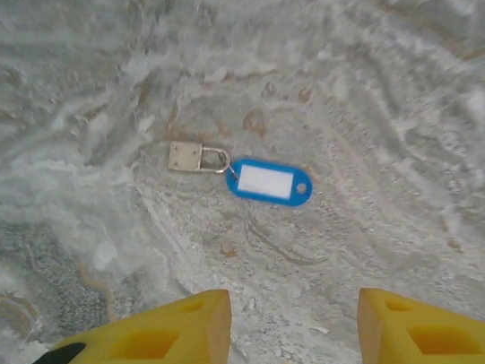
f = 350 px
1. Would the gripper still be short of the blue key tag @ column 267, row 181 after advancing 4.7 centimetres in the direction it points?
Yes
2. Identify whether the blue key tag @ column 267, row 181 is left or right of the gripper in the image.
Left
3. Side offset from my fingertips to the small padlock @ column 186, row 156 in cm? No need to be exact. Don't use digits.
Left six centimetres
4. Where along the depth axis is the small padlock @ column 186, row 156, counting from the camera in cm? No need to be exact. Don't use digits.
Twenty centimetres
